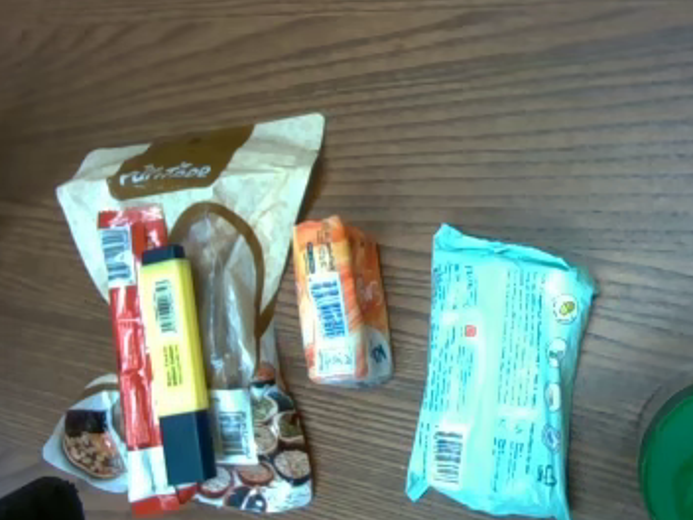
What's the real length of the orange packet, longest dimension? In inches, please. A rough figure will do.
Answer: 3 inches
Calculate the distance from the beige snack bag near (223, 176) to the orange packet near (345, 324).
1) 3 inches
2) 4 inches
Answer: 2
